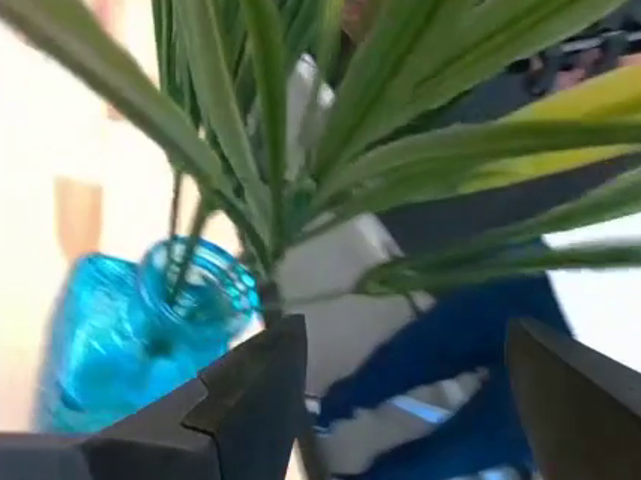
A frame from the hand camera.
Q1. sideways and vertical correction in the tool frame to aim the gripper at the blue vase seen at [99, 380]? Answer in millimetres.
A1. Move 115 millimetres to the left and 55 millimetres down.

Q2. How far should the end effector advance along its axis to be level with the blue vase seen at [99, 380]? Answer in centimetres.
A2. Estimated 6.4 centimetres.

